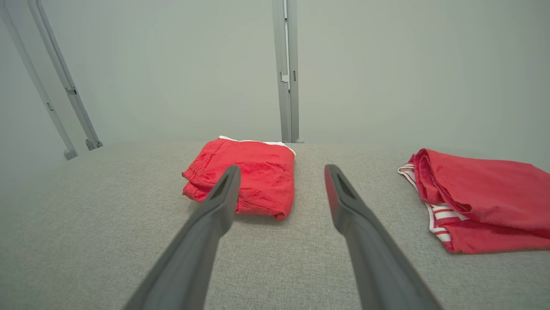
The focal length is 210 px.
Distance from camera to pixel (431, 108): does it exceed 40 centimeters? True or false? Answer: True.
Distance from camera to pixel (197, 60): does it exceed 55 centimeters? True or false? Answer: True.
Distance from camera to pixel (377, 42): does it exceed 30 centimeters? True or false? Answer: True.
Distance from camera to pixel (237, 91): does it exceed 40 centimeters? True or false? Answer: True.
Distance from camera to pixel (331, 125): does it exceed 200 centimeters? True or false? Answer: False.
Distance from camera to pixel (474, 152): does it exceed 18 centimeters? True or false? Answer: True.
